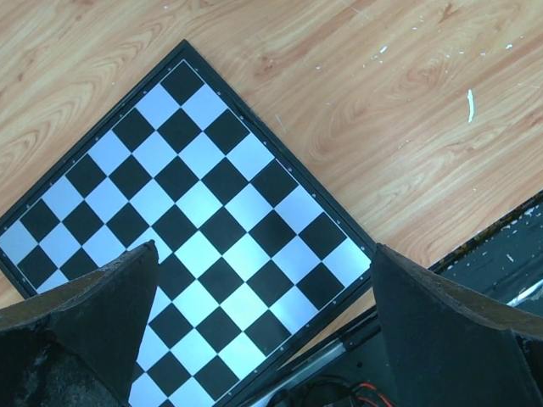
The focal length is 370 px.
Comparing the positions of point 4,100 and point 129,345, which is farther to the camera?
point 4,100

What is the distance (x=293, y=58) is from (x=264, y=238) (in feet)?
0.639

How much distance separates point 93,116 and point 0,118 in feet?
0.377

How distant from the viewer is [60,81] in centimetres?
41.4

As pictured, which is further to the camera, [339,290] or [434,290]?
[339,290]

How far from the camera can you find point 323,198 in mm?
366

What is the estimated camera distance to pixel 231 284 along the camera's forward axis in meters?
0.370

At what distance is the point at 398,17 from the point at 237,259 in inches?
11.91

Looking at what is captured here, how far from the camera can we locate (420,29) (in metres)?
0.383

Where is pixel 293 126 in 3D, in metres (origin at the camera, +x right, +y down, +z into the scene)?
(0.023, -0.081, 0.391)

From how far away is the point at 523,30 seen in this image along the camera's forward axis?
1.227 ft

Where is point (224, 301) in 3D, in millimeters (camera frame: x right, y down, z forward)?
(-48, 100, 371)

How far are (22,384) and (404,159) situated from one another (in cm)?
37.3

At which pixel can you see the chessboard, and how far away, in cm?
(191, 195), 37.6 cm

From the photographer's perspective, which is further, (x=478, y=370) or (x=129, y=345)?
(x=129, y=345)

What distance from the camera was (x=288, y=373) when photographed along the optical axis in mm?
386

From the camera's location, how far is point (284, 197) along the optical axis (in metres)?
0.369

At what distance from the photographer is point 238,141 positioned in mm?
374
